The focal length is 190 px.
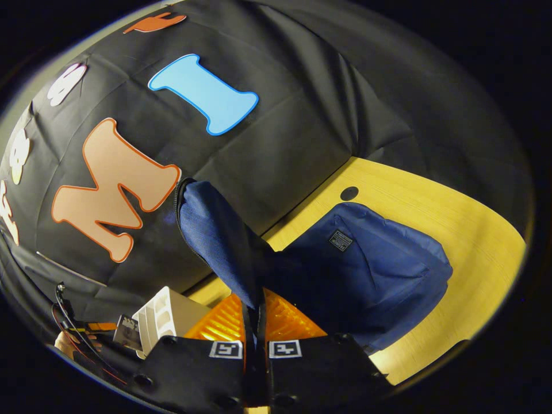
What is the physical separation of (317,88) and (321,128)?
4.91 inches

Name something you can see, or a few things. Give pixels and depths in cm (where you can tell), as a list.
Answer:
- schoolbag [215,230]: 10.2 cm
- yellow worktop [463,230]

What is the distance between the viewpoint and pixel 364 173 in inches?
18.06

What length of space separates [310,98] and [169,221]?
1.563 ft

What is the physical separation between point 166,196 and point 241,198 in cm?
17.2

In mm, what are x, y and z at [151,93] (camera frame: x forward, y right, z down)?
(267, -269, -300)

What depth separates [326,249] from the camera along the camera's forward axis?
30.9 centimetres

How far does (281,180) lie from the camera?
0.445 metres

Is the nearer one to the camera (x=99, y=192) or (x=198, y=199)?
(x=198, y=199)

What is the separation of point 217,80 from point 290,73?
177mm

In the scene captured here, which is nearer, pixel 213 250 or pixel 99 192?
pixel 213 250

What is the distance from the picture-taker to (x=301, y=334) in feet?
0.254

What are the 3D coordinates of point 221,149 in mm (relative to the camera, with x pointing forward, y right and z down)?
(365, -114, -142)

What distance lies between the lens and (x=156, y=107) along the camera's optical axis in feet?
0.930

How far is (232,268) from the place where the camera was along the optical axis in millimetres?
104

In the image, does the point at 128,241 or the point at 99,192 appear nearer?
the point at 99,192

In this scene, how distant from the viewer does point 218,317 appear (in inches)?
3.57

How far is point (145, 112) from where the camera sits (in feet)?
0.901
